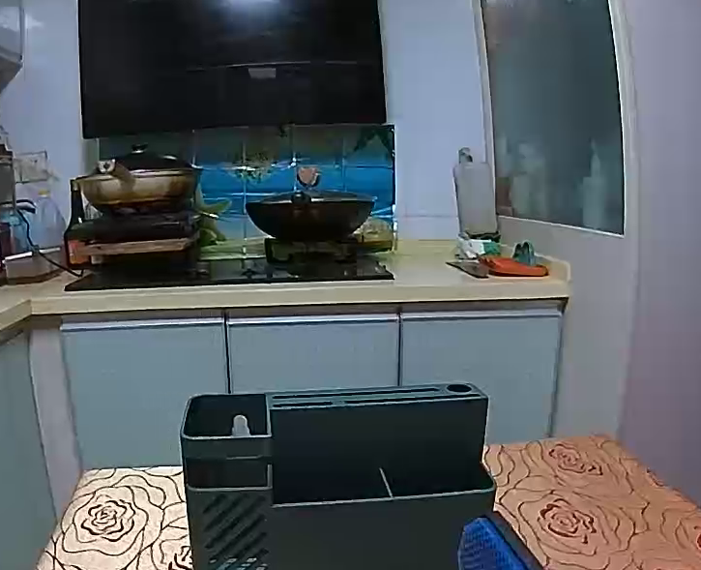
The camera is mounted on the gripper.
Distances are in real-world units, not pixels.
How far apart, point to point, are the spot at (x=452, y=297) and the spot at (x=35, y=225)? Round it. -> about 1.2 meters
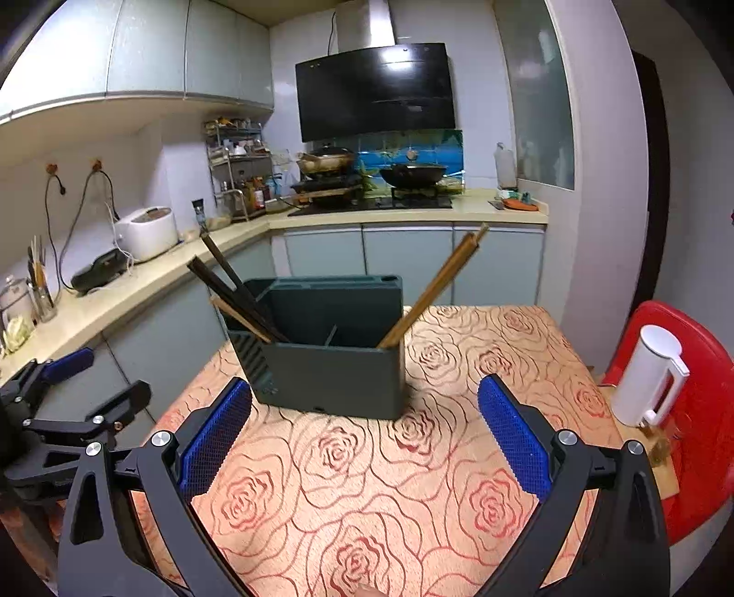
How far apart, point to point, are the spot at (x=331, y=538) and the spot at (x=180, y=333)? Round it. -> about 0.8 meters
